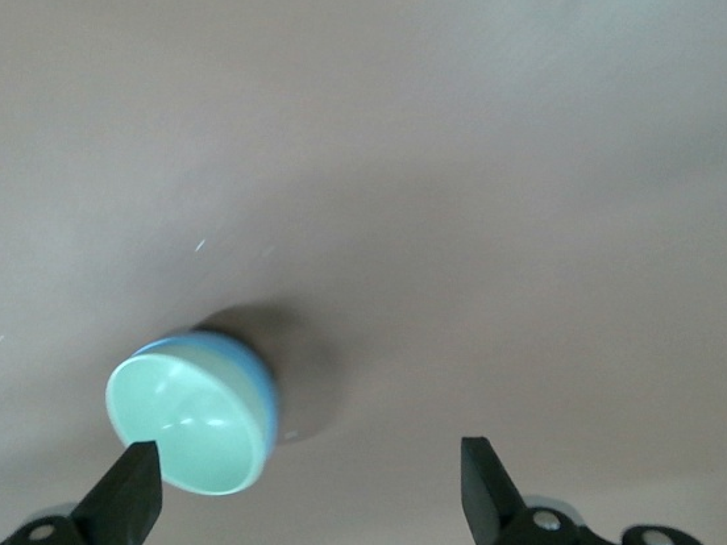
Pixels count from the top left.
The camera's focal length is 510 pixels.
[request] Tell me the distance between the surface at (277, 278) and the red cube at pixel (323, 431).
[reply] Not in frame.
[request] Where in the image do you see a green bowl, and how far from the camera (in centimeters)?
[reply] (182, 428), 43.4 centimeters
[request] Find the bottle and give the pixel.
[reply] Can't see any bottle.
